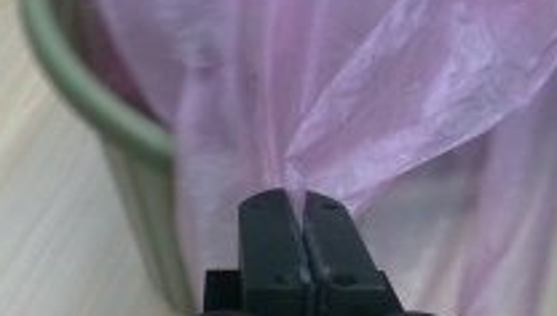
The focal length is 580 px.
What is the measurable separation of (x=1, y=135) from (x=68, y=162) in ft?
0.18

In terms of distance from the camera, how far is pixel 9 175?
37.1 centimetres

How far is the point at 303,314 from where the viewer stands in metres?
0.08

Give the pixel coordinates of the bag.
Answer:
(419,52)

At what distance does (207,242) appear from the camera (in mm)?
144

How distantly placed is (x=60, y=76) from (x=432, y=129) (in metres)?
0.11

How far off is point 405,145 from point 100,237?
26.6 centimetres

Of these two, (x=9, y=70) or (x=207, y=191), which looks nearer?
(x=207, y=191)

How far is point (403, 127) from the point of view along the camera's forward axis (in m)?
0.14

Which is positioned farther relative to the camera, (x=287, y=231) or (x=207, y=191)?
(x=207, y=191)

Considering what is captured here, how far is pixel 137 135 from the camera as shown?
0.16 meters

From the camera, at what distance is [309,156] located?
12.9 centimetres

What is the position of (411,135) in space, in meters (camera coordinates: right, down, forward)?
(0.029, -0.005, 0.134)

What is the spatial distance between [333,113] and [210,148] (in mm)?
35

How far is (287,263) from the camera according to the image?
3.41 inches

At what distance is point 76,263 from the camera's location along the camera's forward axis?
1.119 ft

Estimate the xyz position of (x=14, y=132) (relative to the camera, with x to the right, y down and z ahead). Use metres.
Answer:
(-0.183, -0.018, 0.392)

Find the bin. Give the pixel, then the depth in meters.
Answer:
(73, 79), 0.168 meters
